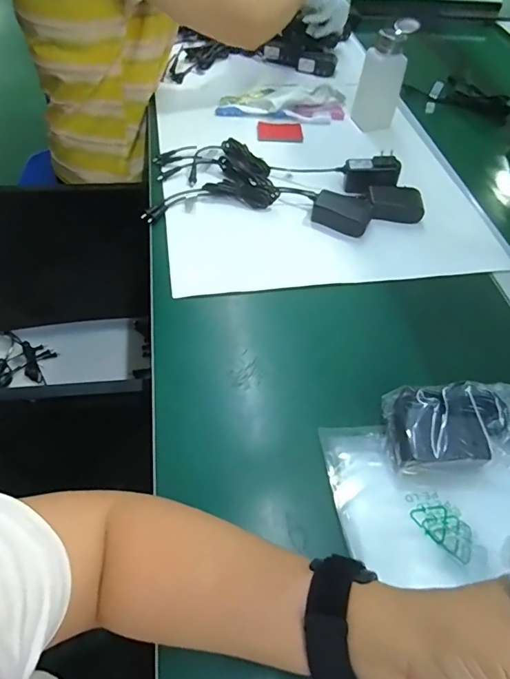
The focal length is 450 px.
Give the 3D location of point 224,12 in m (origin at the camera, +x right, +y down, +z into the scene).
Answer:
(-0.044, -0.469, 0.648)

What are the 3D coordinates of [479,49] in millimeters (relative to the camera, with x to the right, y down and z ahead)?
(573, -742, 1154)

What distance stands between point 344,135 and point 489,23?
29.63 inches

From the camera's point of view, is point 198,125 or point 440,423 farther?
point 198,125

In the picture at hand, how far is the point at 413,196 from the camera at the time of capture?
0.595m

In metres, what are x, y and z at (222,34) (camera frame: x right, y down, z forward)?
(-0.049, -0.461, 0.681)

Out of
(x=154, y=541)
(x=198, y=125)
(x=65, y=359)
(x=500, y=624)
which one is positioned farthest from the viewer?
(x=65, y=359)

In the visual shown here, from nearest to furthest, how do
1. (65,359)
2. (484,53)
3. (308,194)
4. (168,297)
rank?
1. (168,297)
2. (308,194)
3. (65,359)
4. (484,53)

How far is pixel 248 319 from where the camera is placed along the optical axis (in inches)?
19.71

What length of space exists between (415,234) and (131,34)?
52.2 centimetres

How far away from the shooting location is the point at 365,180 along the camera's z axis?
2.030 ft

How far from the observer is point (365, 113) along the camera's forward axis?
737mm

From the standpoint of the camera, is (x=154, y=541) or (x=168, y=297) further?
(x=168, y=297)

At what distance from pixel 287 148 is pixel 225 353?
1.269 ft

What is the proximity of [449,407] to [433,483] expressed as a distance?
64mm

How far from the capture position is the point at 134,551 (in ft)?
0.896

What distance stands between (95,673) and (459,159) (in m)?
0.997

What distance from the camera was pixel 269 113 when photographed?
73.9 centimetres

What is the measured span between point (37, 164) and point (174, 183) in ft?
1.960

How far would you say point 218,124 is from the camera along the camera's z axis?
743mm

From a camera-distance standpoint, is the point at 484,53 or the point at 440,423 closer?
the point at 440,423

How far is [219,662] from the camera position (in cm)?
30.3

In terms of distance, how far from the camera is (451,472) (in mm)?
374
